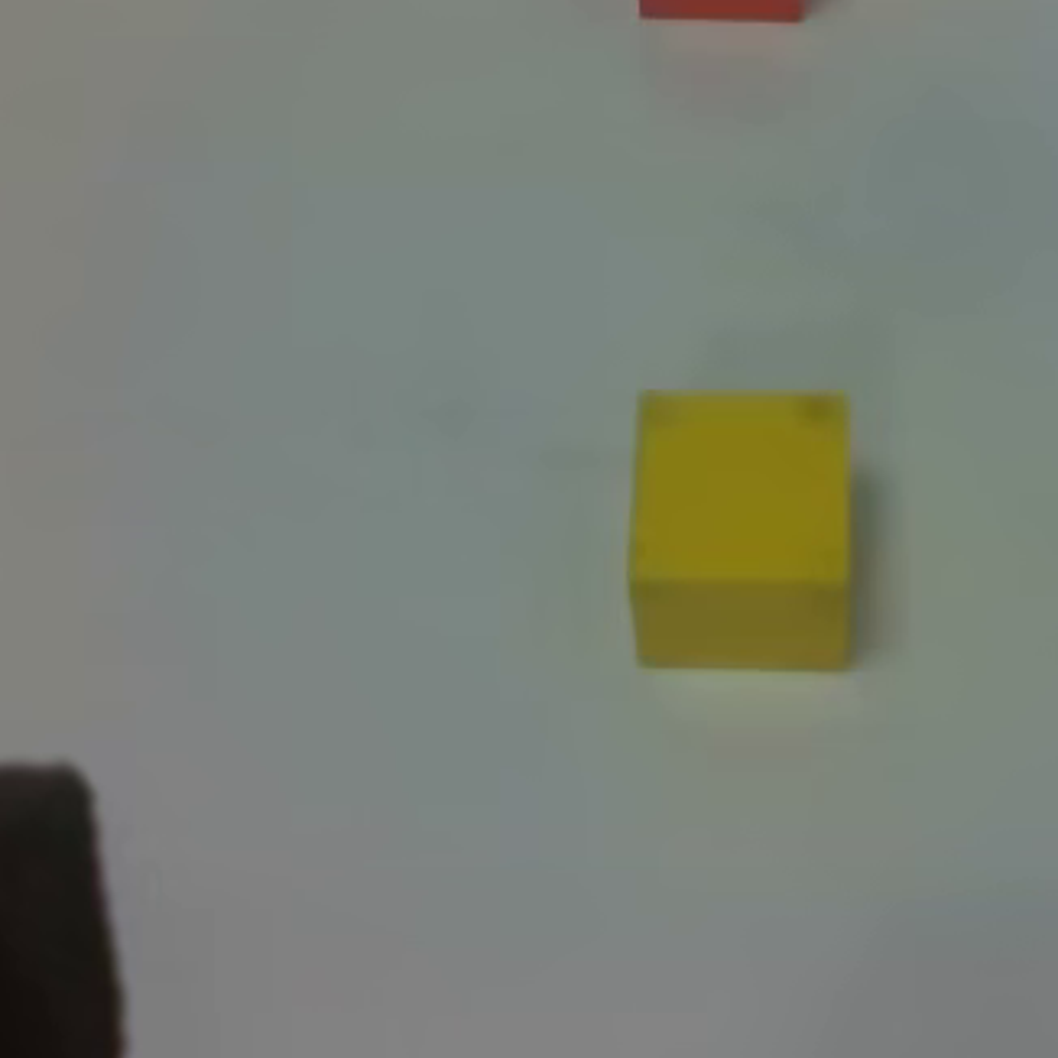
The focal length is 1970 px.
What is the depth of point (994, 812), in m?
0.362
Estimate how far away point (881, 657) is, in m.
0.380
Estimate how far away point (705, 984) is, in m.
0.344
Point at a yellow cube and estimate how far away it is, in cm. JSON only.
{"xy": [741, 540], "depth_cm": 35.2}
